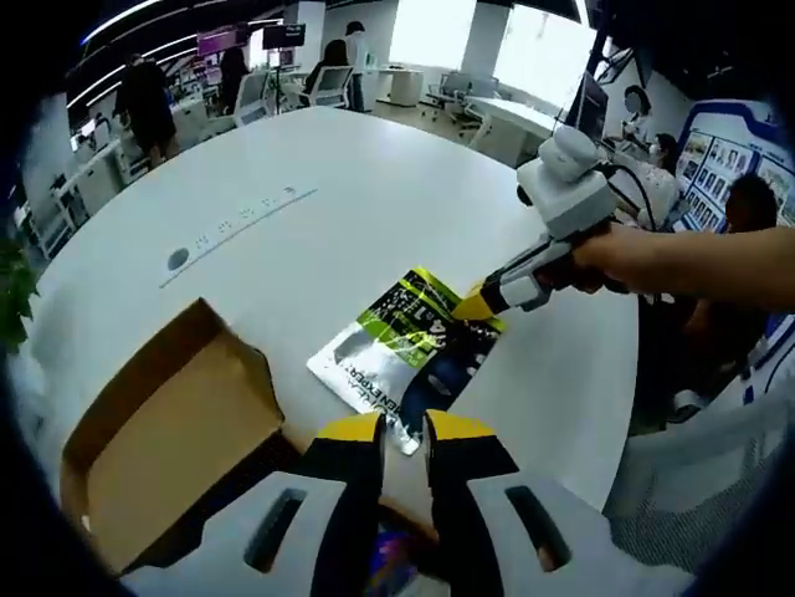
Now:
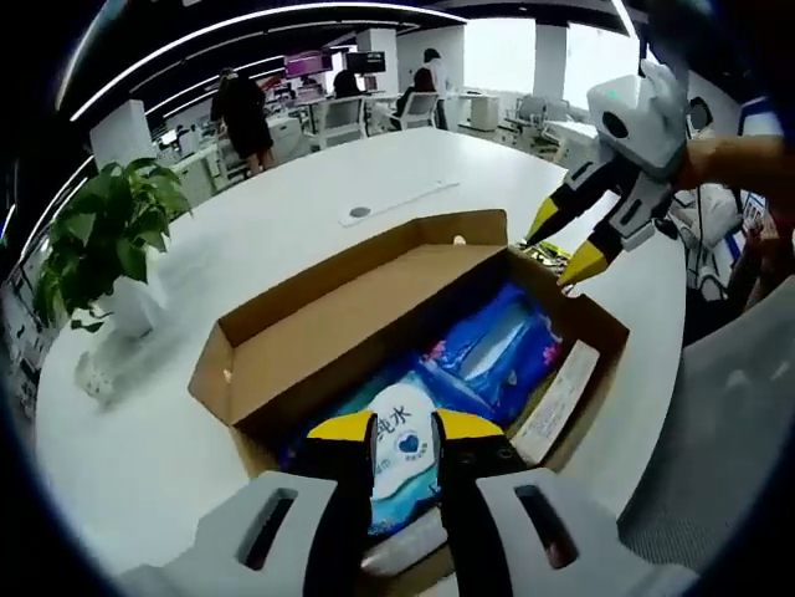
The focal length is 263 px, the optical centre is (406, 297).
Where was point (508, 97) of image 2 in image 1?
[433, 72]
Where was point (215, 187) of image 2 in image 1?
[122, 184]
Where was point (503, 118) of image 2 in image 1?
[425, 94]
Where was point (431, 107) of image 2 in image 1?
[344, 82]
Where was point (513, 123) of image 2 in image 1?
[435, 99]
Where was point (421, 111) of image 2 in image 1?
[333, 86]
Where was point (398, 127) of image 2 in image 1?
[306, 104]
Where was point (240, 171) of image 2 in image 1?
[142, 164]
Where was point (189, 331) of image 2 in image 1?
out of view
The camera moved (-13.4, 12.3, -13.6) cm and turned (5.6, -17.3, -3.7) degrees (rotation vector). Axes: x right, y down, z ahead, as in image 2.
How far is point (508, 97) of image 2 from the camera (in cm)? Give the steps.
In image 1: (433, 72)
Lens distortion: too large to triangulate
Depth ≈ 367.8 cm
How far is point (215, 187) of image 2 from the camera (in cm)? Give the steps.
In image 1: (122, 184)
Lens distortion: too large to triangulate
Depth ≈ 225.7 cm
